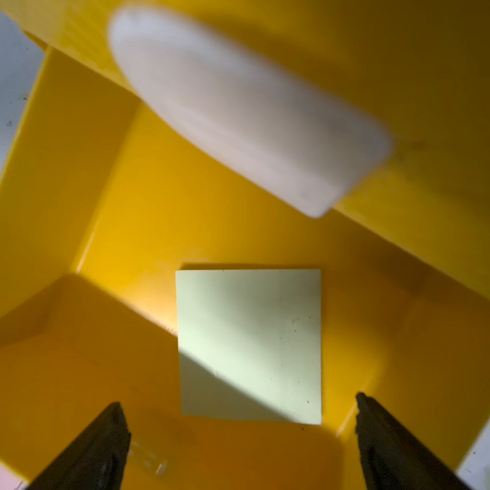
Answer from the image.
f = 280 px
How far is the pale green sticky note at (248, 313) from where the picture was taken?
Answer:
14.5 centimeters
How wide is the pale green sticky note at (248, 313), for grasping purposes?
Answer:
7.5 centimeters
